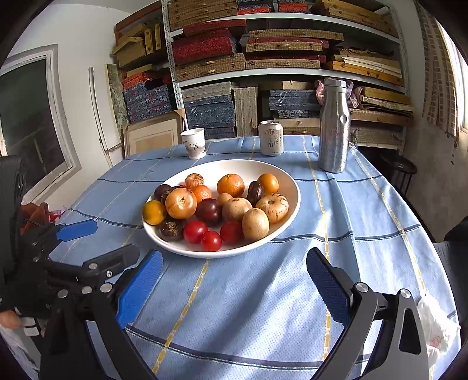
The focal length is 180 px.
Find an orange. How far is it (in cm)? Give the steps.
Position in the image: (231, 184)
Edges: (218, 181), (244, 187)
Span in the image = √((244 - 218)² + (187 - 181)²) = 27 px
Real span ≈ 4.5 cm
Distance = focal length · real span / span in the image = 180 · 4.5 / 27 = 30.0 cm
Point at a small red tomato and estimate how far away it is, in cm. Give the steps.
Position in the image: (212, 242)
Edges: (201, 241), (221, 241)
Span in the image = 221 - 201 = 20 px
Real span ≈ 2.4 cm
Distance = focal length · real span / span in the image = 180 · 2.4 / 20 = 21.6 cm
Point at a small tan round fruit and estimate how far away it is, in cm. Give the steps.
Position in the image: (256, 226)
Edges: (242, 225), (268, 224)
Span in the image = √((268 - 242)² + (225 - 224)²) = 26 px
Real span ≈ 3.1 cm
Distance = focal length · real span / span in the image = 180 · 3.1 / 26 = 21.5 cm
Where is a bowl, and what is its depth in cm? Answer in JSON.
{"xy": [249, 169], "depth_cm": 37.4}
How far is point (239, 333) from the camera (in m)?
0.134
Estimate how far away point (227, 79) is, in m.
1.176
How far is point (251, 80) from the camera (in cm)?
121.0
